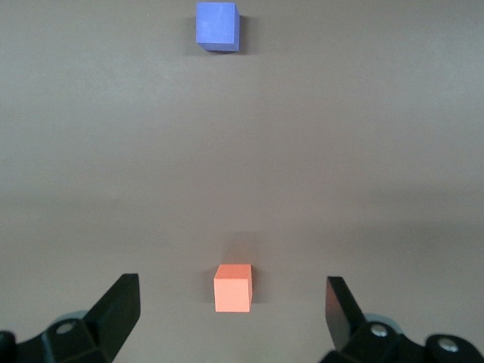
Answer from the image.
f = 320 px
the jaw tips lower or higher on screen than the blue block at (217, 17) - Lower
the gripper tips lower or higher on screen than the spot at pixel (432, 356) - Higher
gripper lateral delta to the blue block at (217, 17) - Left 5 centimetres
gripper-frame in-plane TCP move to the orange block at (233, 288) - Left 3 centimetres and down 20 centimetres
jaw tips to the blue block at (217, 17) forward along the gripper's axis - 35 centimetres
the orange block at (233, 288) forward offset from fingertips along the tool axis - 37 centimetres
